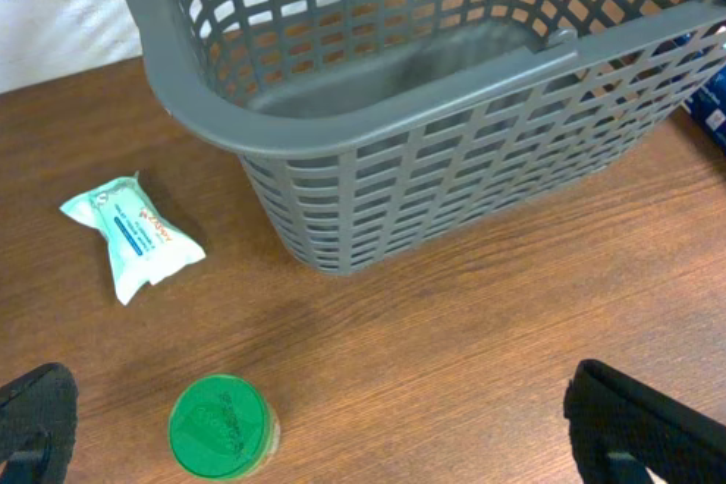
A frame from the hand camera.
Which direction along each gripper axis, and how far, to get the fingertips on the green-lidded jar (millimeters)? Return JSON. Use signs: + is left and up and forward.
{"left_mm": 77, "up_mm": -189, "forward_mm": 154}
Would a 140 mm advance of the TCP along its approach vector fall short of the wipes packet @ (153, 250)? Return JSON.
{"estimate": true}
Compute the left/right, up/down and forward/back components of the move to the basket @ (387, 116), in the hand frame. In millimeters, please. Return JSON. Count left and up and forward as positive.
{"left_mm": -20, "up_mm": 25, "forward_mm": 119}
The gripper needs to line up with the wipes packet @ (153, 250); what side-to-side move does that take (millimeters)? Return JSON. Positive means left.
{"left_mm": 171}
